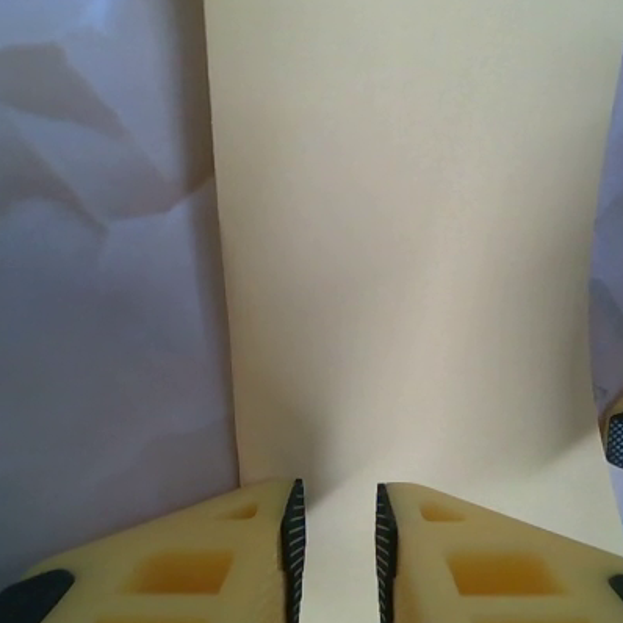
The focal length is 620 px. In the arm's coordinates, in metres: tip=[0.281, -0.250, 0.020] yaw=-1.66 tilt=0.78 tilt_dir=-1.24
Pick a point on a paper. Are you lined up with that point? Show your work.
Paper: pixel (414, 60)
Where the gripper would land, going straight down: (315, 495)
Error right in the image: about 0.018 m
Error up in the image: about 0.069 m
Image right, in the arm's axes = (cos(yaw), sin(yaw)) = (cos(-1.66), sin(-1.66)) = (-0.089, -0.996)
Image up, in the arm's axes = (-sin(yaw), cos(yaw)) = (0.996, -0.089)
Move = error right * image right + error up * image up = 0.018 * (-0.089, -0.996) + 0.069 * (0.996, -0.089) = (0.067, -0.024) m
New position = tip + move = (0.281, -0.250) + (0.067, -0.024) = (0.348, -0.274) m
Distance to move = sqrt(0.067^2 + (-0.024)^2) = 0.071 m
Lined up (within 0.02 m)? 0.071 >= 0.02, so no
